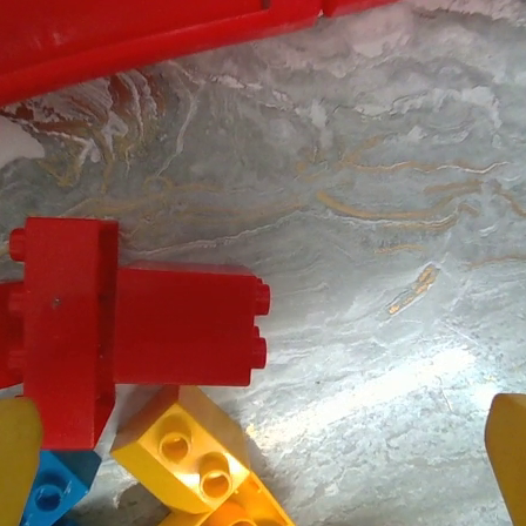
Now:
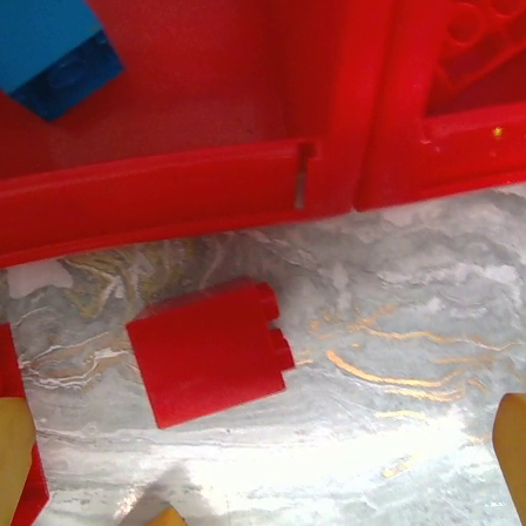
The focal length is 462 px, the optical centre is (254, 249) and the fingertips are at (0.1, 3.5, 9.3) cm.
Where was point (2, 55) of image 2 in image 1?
out of view
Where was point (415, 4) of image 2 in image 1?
out of view
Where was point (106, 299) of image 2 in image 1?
[82, 165]
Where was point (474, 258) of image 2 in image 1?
[449, 83]
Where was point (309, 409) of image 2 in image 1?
[306, 254]
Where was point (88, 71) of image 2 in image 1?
out of view
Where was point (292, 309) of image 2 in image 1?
[276, 153]
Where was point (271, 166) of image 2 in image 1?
out of view
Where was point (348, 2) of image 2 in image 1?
out of view
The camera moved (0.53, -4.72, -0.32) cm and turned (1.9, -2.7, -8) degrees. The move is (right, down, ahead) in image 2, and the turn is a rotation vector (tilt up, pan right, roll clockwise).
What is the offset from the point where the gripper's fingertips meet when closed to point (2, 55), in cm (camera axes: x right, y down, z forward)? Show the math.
Match in image 1: out of view, so can't triangulate
Estimated depth ≈ 11.9 cm
Right of the camera ≈ -6.6 cm
Down from the camera ≈ -5.1 cm
From the fingertips = (right, down, depth) − fingertips = (-6.6, -5.1, 11.9) − (0.1, 3.5, 9.3) = (-6.7, -8.6, 2.6) cm
Between the fingers? no
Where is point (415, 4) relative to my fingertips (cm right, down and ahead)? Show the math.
Match in image 1: out of view, so can't triangulate
Estimated depth ≈ 8.4 cm
Right of the camera = (x − centre x) × depth / focal length = (415 − 254) × 8.4 / 462 = 2.9 cm
Down from the camera = (y − centre y) × depth / focal length = (4 − 249) × 8.4 / 462 = -4.5 cm
From the fingertips = (right, down, depth) − fingertips = (2.9, -4.5, 8.4) − (0.1, 3.5, 9.3) = (2.8, -8.0, -0.9) cm
Between the fingers? no
